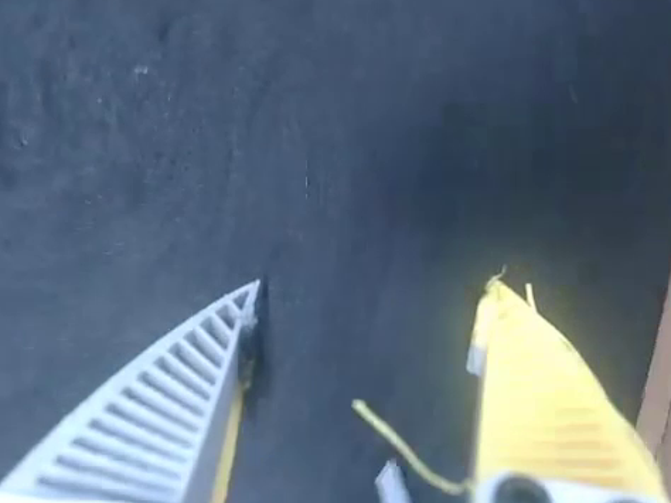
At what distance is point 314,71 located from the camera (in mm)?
163

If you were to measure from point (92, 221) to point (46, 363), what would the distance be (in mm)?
44

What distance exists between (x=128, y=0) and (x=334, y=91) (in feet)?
0.187

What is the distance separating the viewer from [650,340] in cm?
18.0

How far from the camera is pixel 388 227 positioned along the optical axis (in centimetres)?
17.2

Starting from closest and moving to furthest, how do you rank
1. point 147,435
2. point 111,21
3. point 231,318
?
point 147,435
point 231,318
point 111,21

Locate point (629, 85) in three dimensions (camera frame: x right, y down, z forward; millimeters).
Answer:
(75, -42, 163)

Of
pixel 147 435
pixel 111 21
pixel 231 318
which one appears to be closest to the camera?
pixel 147 435

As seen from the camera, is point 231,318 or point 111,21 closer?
point 231,318

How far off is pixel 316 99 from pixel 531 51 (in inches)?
2.21

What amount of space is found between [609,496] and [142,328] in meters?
0.134

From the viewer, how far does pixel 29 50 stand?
164 millimetres

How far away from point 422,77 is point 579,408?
0.097 m

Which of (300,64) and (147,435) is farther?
(300,64)

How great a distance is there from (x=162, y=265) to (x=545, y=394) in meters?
0.112

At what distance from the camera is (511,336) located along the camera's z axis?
0.367ft

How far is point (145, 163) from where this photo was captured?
169 millimetres

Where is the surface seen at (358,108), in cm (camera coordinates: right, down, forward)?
(0.6, -3.7, 16.5)

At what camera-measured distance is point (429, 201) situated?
0.170 meters

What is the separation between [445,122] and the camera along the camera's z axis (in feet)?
0.543

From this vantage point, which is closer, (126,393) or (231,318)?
(126,393)

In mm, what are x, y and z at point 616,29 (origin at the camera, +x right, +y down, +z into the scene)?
(71, -56, 159)

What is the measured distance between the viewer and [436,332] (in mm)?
180
